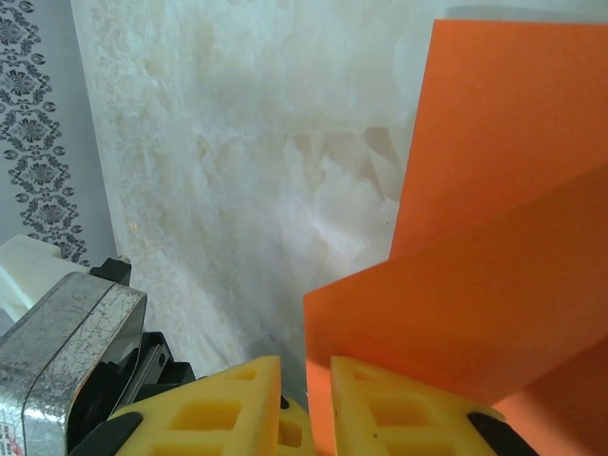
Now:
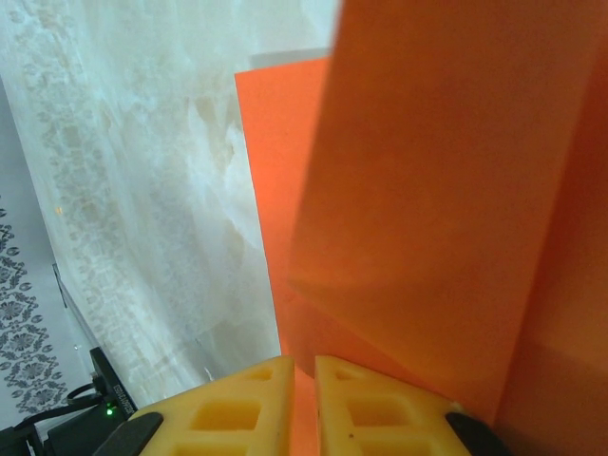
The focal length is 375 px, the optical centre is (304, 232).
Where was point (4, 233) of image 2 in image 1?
[78, 247]
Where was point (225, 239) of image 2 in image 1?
[310, 246]
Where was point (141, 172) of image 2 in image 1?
[231, 192]
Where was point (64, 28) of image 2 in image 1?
[170, 77]
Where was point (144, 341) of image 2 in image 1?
[212, 343]
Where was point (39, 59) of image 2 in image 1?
[138, 99]
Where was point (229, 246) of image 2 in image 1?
[313, 251]
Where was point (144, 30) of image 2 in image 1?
[251, 82]
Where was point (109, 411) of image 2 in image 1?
hidden
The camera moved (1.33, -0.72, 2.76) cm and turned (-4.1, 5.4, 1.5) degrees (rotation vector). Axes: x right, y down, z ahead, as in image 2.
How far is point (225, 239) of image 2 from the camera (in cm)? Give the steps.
Same point in image 1: (310, 246)
Lens distortion: small
Without the rotation = (310, 246) rotated by (4.1, -5.4, -1.5) degrees = (275, 219)
Parallax in x = 275 − 225 = 50 px
Pixels from centre = 275 − 304 = -29 px
Depth = (focal length × move right − pixels from centre × move ahead) / parallax = (375 × 1.33 − (-29) × 2.76) / 50 = (498.75 − (-80.04)) / 50 = 578.79 / 50 = 11.6 cm
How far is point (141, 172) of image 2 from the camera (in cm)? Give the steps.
Same point in image 1: (231, 192)
Lens distortion: small
Without the rotation = (231, 192) rotated by (4.1, -5.4, -1.5) degrees = (191, 166)
Parallax in x = 191 − 141 = 50 px
Pixels from centre = 191 − 304 = -113 px
Depth = (focal length × move right − pixels from centre × move ahead) / parallax = (375 × 1.33 − (-113) × 2.76) / 50 = (498.75 − (-311.88)) / 50 = 810.63 / 50 = 16.2 cm
